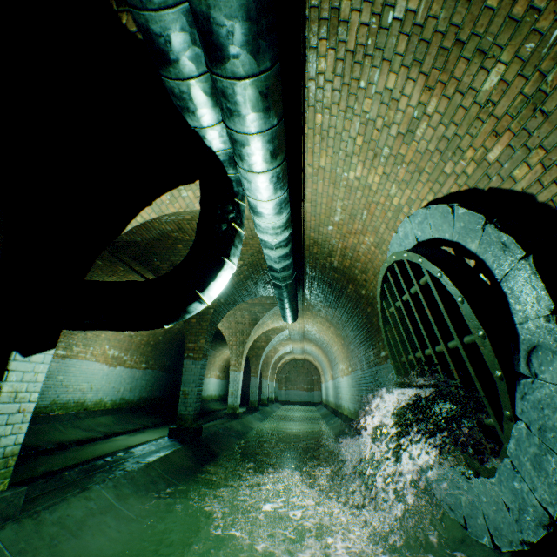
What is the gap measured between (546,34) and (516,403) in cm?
248

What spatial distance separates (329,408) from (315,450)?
11542 mm

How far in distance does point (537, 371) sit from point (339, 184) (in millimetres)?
3340

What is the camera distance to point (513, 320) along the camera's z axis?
2.11 meters

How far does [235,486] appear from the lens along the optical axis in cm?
506

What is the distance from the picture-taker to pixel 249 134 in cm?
261

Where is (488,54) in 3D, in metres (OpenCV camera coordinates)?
(1.56, -1.66, 2.06)

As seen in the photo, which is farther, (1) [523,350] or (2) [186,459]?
(2) [186,459]

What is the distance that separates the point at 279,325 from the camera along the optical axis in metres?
14.4

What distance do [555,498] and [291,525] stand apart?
10.2 ft

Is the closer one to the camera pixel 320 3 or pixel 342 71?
pixel 320 3

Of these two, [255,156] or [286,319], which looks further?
[286,319]

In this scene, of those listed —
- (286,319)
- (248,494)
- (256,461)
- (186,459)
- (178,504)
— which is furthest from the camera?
(286,319)

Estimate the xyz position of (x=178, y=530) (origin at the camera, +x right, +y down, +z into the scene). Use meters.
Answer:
(-1.13, 2.85, 3.15)

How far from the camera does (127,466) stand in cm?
428

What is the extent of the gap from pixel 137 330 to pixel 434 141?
12.6 feet

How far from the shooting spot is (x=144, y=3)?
2035 mm

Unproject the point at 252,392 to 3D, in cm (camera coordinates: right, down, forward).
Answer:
(-151, 671, 1633)

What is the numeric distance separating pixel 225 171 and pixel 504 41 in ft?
8.87

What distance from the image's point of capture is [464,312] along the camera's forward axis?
7.79ft

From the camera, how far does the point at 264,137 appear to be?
105 inches

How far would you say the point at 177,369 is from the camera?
1698 cm

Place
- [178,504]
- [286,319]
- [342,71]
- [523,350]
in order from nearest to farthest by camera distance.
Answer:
[523,350] → [342,71] → [178,504] → [286,319]
